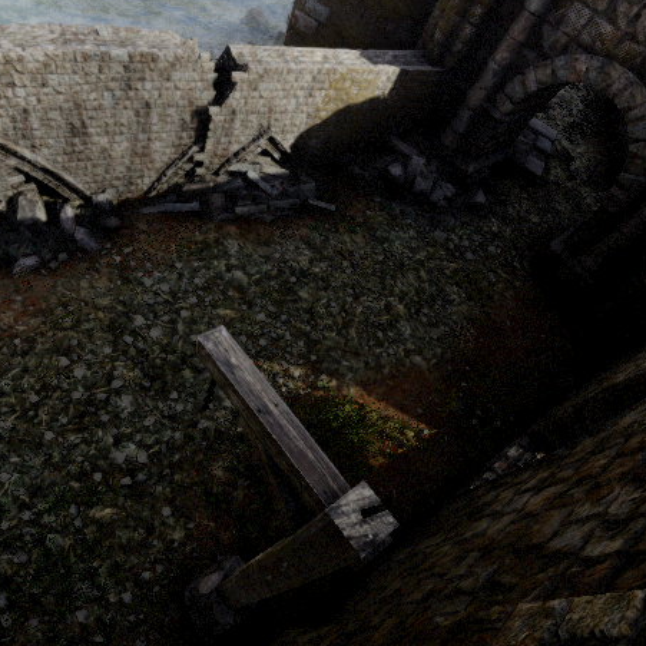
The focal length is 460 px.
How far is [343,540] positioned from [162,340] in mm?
6244

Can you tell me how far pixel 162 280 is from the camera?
8404mm

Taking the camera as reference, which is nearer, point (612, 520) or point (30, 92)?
point (612, 520)

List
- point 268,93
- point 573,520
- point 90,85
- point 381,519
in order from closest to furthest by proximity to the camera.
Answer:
point 381,519
point 573,520
point 90,85
point 268,93

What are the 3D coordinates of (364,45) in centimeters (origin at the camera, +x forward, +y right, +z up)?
(1302, 104, 750)

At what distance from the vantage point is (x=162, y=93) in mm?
8147

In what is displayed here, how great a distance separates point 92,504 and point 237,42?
17558mm

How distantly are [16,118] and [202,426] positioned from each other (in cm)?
572

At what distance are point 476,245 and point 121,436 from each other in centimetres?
917

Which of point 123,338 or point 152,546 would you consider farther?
point 123,338

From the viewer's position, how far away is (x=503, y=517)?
4802 millimetres

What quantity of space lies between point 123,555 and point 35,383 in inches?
116

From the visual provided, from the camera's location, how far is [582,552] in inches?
124

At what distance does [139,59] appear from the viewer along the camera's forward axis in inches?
296

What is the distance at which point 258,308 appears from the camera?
868 centimetres

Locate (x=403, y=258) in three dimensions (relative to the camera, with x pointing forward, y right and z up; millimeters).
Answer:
(10667, 1754, 1428)

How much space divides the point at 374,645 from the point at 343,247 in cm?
826

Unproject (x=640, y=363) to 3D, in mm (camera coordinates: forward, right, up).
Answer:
(7336, 4749, -632)

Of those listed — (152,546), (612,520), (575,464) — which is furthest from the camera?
(152,546)

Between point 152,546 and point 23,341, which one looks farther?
point 23,341

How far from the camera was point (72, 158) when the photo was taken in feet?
26.4

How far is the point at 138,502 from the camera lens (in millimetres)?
6244

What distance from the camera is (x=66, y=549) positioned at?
566cm
